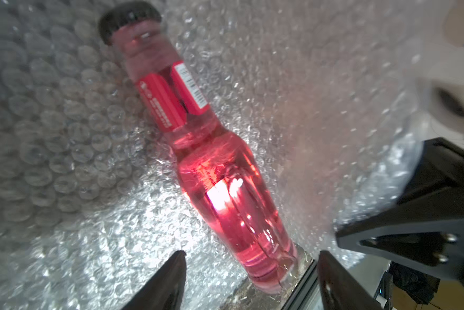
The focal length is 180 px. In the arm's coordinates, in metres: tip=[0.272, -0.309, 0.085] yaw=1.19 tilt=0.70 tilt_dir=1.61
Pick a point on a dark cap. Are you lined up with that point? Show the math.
Dark cap: pixel (130, 12)
Where the gripper would land if lowered straight down: (224, 233)
Gap right in the image ≈ -0.037 m
Gap up in the image ≈ 0.114 m
Image right, in the arm's axes = (cos(yaw), sin(yaw)) = (cos(1.19), sin(1.19)) = (0.372, 0.928)
Image up, in the arm's axes = (-sin(yaw), cos(yaw)) = (-0.928, 0.372)
Move = gap right × image right + gap up × image up = -0.037 × (0.372, 0.928) + 0.114 × (-0.928, 0.372) = (-0.120, 0.008) m
Target = tip + move = (0.272, -0.309) + (-0.120, 0.008) = (0.152, -0.301) m
Distance to move = √((-0.120)² + 0.008²) = 0.120 m
Lined up (within 0.02 m)? 0.120 ≥ 0.02, so no
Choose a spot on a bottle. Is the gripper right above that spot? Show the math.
Bottle: pixel (222, 185)
Where the gripper would land if lowered straight down: (224, 233)
Gap right in the image ≈ -0.002 m
Gap up in the image ≈ 0.034 m
Image right, in the arm's axes = (cos(yaw), sin(yaw)) = (cos(1.19), sin(1.19)) = (0.372, 0.928)
Image up, in the arm's axes = (-sin(yaw), cos(yaw)) = (-0.928, 0.372)
Move = gap right × image right + gap up × image up = -0.002 × (0.372, 0.928) + 0.034 × (-0.928, 0.372) = (-0.032, 0.011) m
Target = tip + move = (0.272, -0.309) + (-0.032, 0.011) = (0.240, -0.298) m
Distance to move = √((-0.032)² + 0.011²) = 0.034 m
Lined up (within 0.02 m)? 0.034 ≥ 0.02, so no
